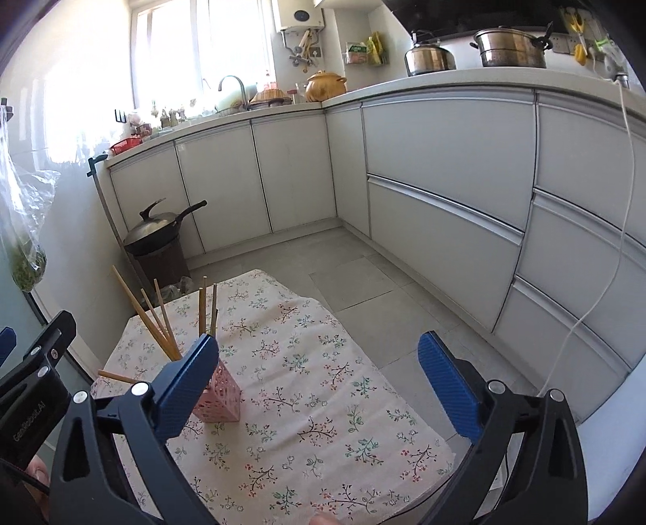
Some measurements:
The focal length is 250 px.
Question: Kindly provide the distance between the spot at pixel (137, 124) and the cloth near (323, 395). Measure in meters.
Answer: 1.944 m

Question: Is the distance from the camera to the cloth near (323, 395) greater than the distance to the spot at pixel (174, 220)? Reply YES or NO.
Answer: NO

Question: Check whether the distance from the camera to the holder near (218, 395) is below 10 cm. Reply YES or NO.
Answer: NO

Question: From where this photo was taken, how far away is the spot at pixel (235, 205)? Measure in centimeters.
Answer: 125.0 cm

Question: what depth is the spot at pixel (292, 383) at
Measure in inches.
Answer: 15.2 in

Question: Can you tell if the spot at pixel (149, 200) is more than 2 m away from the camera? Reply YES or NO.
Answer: NO

